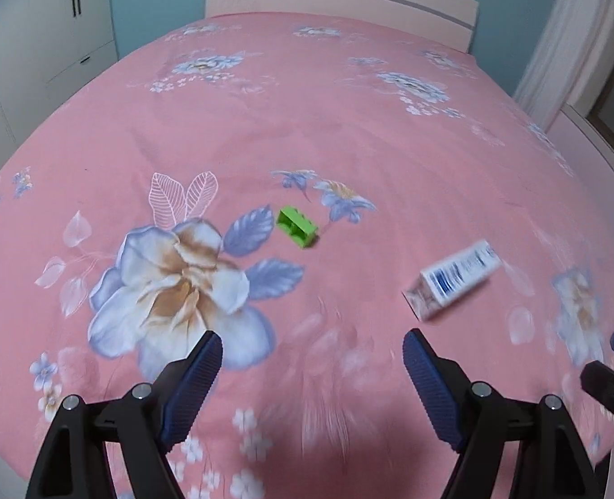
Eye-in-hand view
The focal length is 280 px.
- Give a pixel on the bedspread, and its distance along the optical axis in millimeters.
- 312,121, 452 mm
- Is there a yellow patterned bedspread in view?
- no
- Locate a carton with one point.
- 454,280
